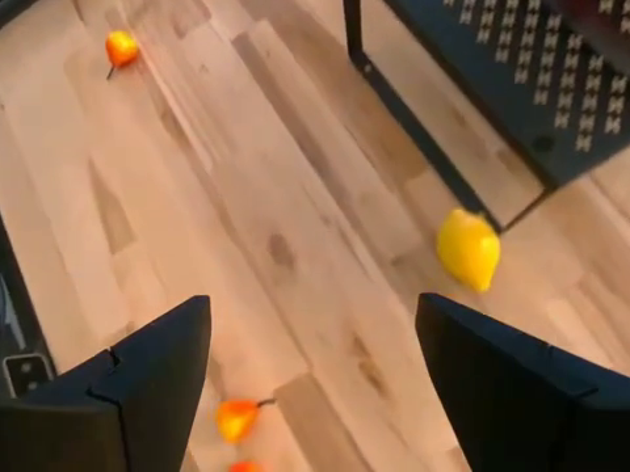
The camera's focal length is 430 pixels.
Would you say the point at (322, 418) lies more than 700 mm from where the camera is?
No.
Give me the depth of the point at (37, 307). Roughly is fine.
Approximately 41 cm.
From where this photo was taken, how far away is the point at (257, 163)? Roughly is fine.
40 cm.
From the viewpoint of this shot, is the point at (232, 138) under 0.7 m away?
Yes.
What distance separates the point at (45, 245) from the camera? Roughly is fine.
Depth: 42 cm.
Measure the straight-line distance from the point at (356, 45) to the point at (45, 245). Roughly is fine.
Just about 37 cm.
